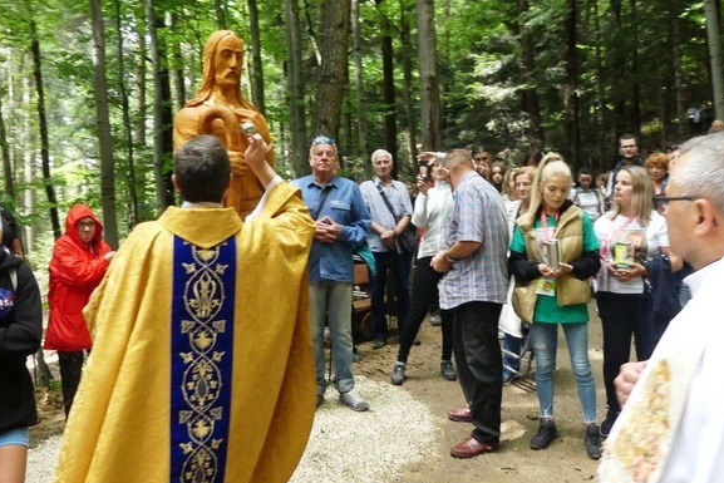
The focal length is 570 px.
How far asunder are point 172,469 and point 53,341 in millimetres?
3443

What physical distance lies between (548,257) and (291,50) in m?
4.93

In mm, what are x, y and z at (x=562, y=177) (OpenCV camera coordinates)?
(1538, -492, 4309)

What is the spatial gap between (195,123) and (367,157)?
8.69 meters

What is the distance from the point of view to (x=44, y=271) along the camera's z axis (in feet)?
56.4

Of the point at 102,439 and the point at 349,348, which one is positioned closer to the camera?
the point at 102,439

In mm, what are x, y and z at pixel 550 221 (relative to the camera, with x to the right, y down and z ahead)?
(1473, -159, 4416)

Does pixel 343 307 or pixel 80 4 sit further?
pixel 80 4

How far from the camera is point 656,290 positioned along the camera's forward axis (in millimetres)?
3801

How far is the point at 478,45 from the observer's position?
18.0 meters

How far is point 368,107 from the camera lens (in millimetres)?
15162

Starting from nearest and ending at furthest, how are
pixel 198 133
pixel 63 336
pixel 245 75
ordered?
pixel 198 133
pixel 63 336
pixel 245 75

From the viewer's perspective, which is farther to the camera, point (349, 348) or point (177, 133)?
point (349, 348)

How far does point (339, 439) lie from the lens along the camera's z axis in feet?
15.4

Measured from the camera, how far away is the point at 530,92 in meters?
16.8

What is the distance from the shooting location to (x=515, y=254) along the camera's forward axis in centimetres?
453

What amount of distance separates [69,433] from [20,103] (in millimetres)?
21277

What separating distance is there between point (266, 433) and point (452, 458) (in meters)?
2.34

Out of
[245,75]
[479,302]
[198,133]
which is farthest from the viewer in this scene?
[245,75]

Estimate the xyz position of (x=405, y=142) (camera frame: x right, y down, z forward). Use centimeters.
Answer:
(156, -352, 2005)

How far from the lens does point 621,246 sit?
4.13 metres

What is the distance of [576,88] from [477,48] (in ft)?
11.6

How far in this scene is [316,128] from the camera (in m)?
6.81
